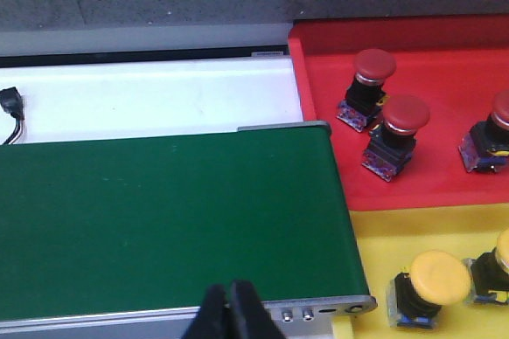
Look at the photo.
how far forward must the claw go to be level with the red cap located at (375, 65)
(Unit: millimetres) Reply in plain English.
Something like 309 millimetres.
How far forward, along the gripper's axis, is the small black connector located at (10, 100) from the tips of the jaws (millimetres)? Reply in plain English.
I'd say 370 millimetres.
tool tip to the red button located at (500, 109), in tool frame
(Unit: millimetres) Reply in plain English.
It needs 221 millimetres to the right, 15 millimetres up and 265 millimetres forward.
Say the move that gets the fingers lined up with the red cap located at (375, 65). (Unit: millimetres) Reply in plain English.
Move 128 millimetres to the right and 48 millimetres up to align with the red cap located at (375, 65).
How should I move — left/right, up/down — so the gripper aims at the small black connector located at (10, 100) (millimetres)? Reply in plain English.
Just 235 millimetres to the left and 8 millimetres up.
